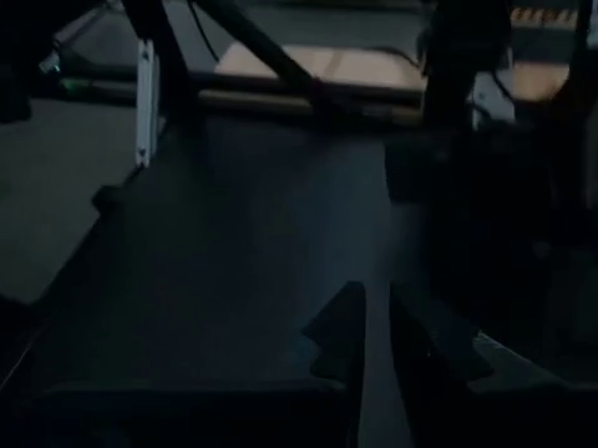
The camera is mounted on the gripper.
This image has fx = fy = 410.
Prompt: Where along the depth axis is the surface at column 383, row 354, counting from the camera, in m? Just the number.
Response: 0.348

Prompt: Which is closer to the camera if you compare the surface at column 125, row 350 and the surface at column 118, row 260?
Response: surface at column 125, row 350

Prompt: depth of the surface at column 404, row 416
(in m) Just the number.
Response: 0.315

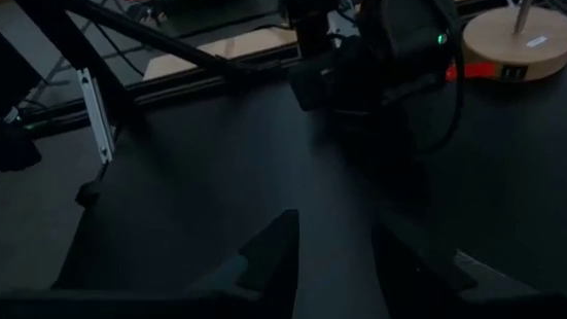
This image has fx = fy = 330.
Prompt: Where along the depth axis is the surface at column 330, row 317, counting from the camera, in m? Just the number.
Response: 0.313

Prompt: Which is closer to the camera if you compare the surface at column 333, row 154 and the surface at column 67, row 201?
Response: surface at column 333, row 154

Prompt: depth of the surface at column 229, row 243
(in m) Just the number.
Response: 0.396

